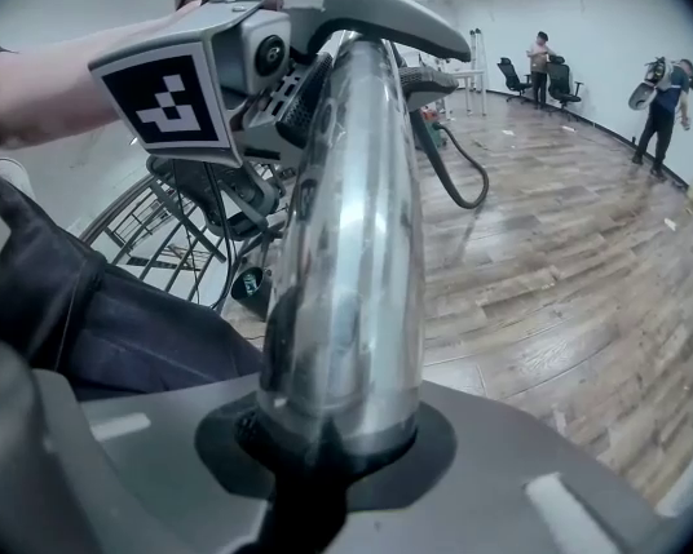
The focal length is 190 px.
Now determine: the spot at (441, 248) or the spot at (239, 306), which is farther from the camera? spot at (239, 306)
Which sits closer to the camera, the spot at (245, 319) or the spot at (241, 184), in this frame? spot at (241, 184)
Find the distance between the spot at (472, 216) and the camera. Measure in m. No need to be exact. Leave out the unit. 1.11
